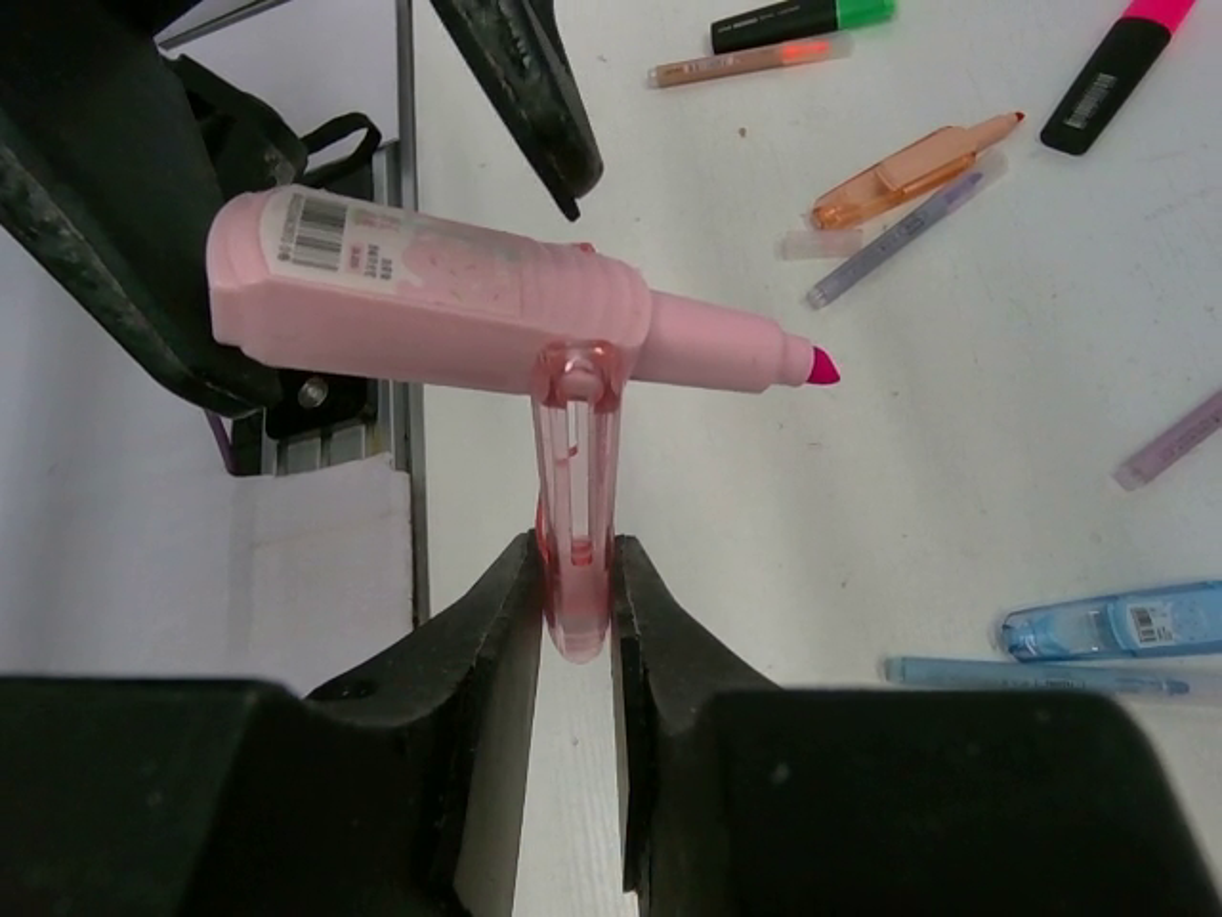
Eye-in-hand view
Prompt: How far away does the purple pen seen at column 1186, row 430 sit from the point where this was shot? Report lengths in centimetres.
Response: Approx. 30.9 centimetres

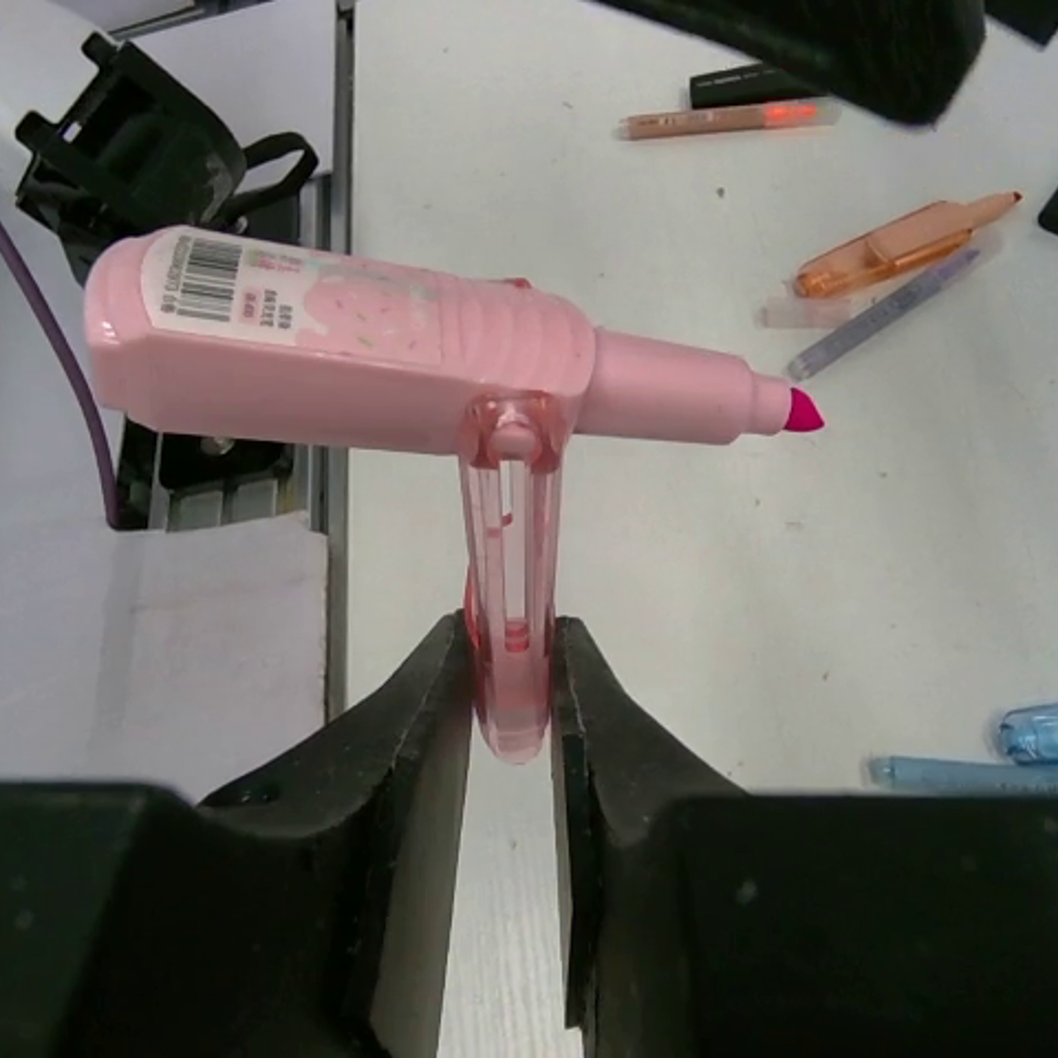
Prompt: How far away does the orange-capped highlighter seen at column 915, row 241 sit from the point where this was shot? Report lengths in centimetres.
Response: Approx. 40.8 centimetres

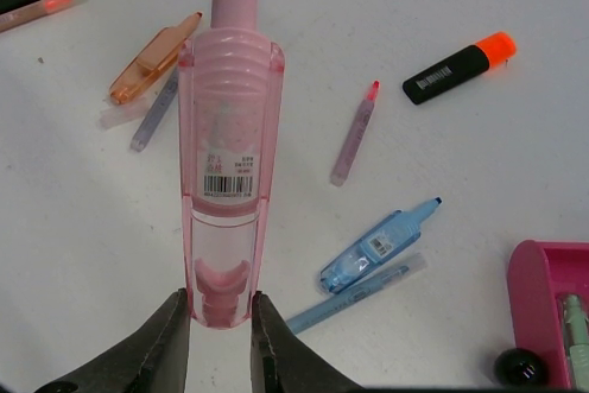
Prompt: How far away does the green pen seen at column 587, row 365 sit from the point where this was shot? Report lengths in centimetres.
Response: Approx. 29.9 centimetres

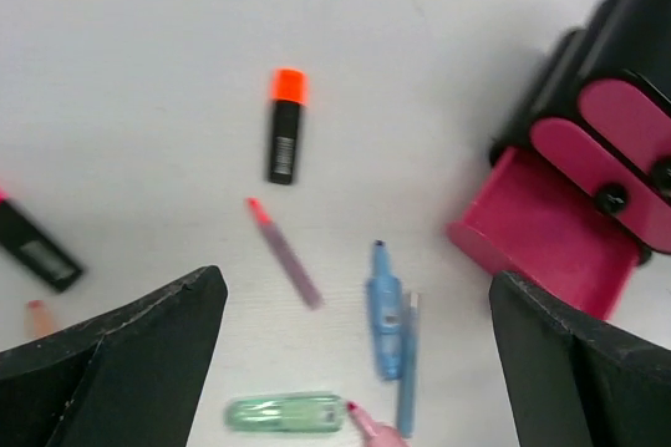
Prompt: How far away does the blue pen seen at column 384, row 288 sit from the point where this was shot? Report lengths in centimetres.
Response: Approx. 41.4 centimetres

